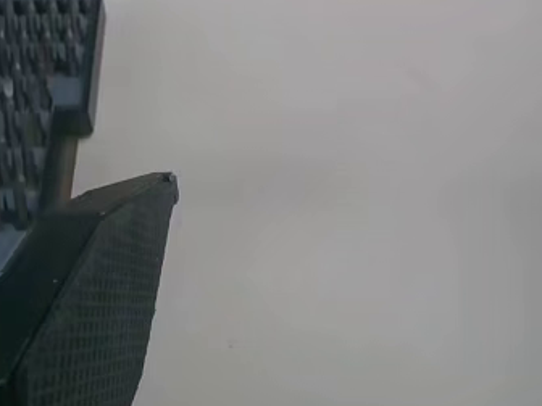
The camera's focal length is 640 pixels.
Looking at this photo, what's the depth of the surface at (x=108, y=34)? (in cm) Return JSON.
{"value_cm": 27.1}
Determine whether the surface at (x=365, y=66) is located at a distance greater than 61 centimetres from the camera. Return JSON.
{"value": false}
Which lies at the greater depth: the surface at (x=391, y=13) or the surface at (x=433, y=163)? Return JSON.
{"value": "surface at (x=391, y=13)"}
